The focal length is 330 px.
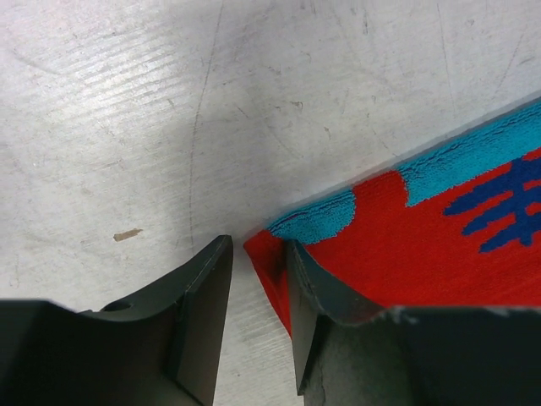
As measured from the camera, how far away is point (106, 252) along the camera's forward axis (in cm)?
14.5

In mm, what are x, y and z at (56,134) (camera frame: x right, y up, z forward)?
(-80, 27, 123)

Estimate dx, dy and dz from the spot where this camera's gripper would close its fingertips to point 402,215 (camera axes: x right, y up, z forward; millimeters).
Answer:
(68, 13, 6)

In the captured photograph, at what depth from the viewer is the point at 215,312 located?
4.16 inches

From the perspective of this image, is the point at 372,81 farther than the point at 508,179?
No

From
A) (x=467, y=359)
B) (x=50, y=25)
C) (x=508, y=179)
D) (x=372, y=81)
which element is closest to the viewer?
(x=467, y=359)

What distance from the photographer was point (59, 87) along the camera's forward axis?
0.118 m

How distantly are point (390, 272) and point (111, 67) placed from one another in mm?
151

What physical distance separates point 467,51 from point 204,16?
0.106 meters

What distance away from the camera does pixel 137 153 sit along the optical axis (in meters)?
0.131

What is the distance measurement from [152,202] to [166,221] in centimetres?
1.0

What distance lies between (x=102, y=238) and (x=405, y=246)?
139 mm

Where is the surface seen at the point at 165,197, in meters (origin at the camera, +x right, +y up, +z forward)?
(-0.043, 0.004, 0.140)

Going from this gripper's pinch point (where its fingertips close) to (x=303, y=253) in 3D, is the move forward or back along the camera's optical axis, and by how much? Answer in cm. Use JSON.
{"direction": "back", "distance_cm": 3.0}

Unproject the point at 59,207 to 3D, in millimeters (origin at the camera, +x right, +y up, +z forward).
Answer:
(-85, 0, 134)

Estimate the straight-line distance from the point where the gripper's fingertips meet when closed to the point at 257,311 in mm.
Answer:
42

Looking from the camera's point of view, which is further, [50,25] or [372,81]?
[372,81]

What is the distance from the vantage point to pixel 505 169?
153mm

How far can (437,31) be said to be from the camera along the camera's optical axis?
13.0 cm

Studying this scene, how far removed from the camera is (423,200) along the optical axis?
0.504 ft

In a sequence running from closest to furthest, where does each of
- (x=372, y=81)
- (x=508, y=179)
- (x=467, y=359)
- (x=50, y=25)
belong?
(x=467, y=359)
(x=50, y=25)
(x=372, y=81)
(x=508, y=179)

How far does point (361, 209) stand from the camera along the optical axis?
15.2 centimetres

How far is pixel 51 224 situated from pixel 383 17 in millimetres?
156

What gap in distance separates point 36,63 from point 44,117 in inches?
0.72

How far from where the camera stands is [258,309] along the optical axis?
170 millimetres

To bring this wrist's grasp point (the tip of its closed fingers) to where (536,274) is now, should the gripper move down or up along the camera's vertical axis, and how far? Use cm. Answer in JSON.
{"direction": "down", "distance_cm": 1.9}

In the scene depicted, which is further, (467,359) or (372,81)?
(372,81)
